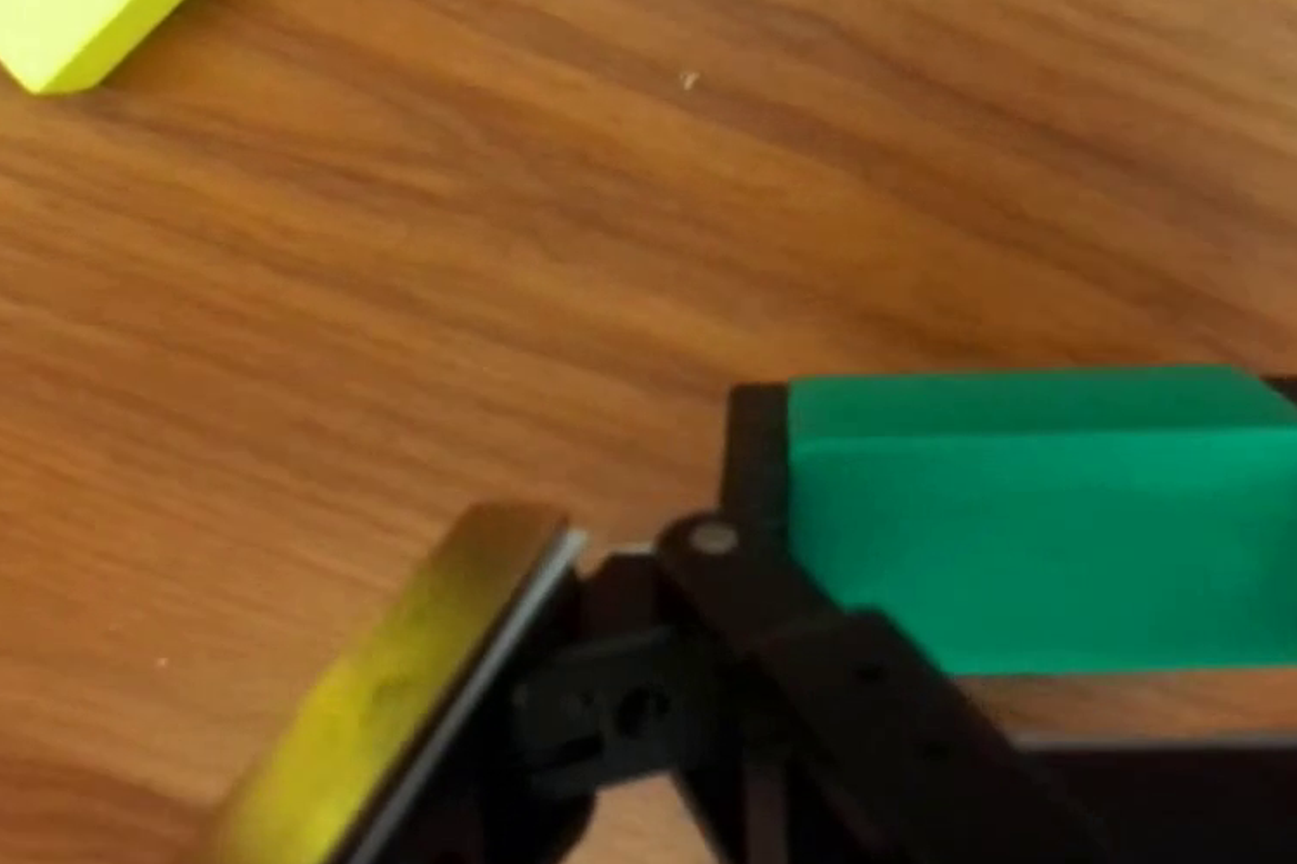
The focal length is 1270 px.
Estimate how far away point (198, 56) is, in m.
0.190
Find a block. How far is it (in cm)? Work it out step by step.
Position in the image: (1060, 537)
Edges: (1054, 370), (1063, 675)
Apparent size = √((1063 − 1054)² + (675 − 370)²) = 305 px
Physical size ≈ 3.7 cm
Distance = focal length × physical size ÷ apparent size = 1270 × 3.7 ÷ 305 = 15.4 cm
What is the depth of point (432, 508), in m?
0.204
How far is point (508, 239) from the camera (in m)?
0.193
